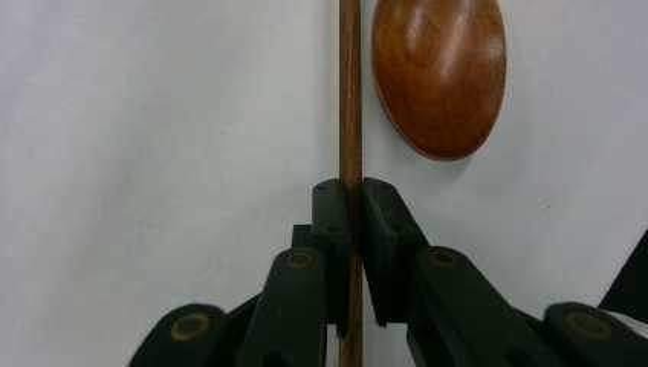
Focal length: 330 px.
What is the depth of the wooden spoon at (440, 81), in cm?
10.2
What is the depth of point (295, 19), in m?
0.113
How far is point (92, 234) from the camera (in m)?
0.117
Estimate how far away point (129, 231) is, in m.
0.117
